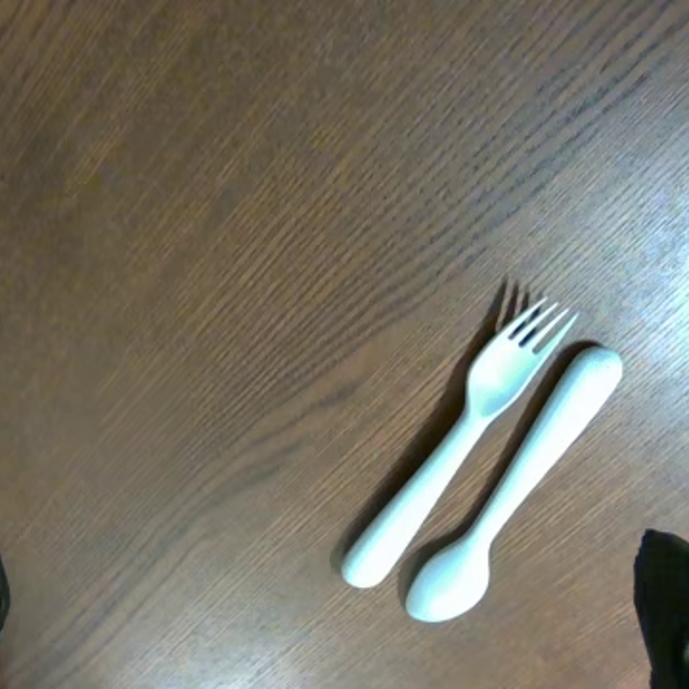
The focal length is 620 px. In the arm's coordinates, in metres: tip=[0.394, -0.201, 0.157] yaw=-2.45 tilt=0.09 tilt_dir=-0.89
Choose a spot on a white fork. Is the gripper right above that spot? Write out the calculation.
White fork: pixel (504, 370)
Spot straight below the gripper: (306, 295)
Gap right in the picture: about 0.082 m
Gap up in the picture: about -0.030 m
Picture right, in the arm's axes = (cos(yaw), sin(yaw)) = (cos(-2.45), sin(-2.45)) = (-0.770, -0.638)
Picture up, in the arm's axes = (-sin(yaw), cos(yaw)) = (0.638, -0.770)
Move = gap right * picture right + gap up * picture up = 0.082 * (-0.770, -0.638) + (-0.030) * (0.638, -0.770) = (-0.082, -0.029) m
New position = tip + move = (0.394, -0.201) + (-0.082, -0.029) = (0.312, -0.230) m
Distance to move = sqrt((-0.082)^2 + (-0.029)^2) = 0.087 m
Lined up (within 0.02 m)? 0.087 >= 0.02, so no
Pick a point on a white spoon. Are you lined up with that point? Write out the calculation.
White spoon: pixel (452, 577)
Spot straight below the gripper: (306, 295)
Gap right in the picture: about 0.070 m
Gap up in the picture: about -0.136 m
Picture right, in the arm's axes = (cos(yaw), sin(yaw)) = (cos(-2.45), sin(-2.45)) = (-0.770, -0.638)
Picture up, in the arm's axes = (-sin(yaw), cos(yaw)) = (0.638, -0.770)
Move = gap right * picture right + gap up * picture up = 0.070 * (-0.770, -0.638) + (-0.136) * (0.638, -0.770) = (-0.141, 0.060) m
New position = tip + move = (0.394, -0.201) + (-0.141, 0.060) = (0.253, -0.141) m
Distance to move = sqrt((-0.141)^2 + 0.060^2) = 0.153 m
Lined up (within 0.02 m)? 0.153 >= 0.02, so no
